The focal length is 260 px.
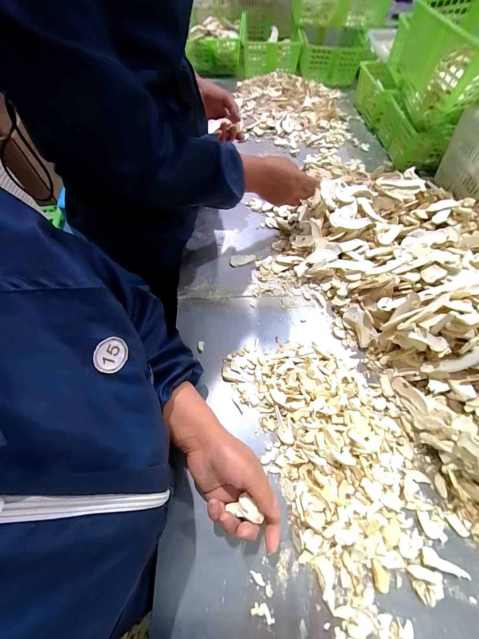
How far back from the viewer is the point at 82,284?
0.204m

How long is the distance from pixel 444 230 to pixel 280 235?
0.314 meters

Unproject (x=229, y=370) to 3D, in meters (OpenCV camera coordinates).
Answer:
(-0.016, 0.086, 0.437)

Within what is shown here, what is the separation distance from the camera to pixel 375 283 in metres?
0.456

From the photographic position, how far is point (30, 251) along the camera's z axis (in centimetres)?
18.3

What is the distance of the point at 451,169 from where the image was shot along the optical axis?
0.629 metres

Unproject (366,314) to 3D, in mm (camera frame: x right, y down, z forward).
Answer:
(224, -9, 453)

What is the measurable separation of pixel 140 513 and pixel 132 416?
0.246 ft

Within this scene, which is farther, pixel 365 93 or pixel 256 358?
pixel 365 93

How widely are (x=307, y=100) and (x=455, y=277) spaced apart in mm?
792

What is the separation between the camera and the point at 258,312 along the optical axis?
0.504 metres

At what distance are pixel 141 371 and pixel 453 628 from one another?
475mm

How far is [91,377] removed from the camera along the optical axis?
209mm

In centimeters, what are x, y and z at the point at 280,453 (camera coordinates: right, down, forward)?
(6.0, 19.8, 38.2)

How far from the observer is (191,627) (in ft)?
0.980

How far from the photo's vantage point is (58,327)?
0.636ft

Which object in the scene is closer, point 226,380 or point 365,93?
point 226,380

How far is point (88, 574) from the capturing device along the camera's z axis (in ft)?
0.578

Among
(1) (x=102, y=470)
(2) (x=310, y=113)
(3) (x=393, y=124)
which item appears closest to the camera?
(1) (x=102, y=470)

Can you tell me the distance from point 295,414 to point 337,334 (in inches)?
6.97

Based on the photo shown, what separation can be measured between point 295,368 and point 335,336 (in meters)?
0.109

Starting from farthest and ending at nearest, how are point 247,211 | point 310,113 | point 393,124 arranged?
point 310,113 → point 393,124 → point 247,211

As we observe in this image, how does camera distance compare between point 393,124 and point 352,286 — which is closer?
point 352,286
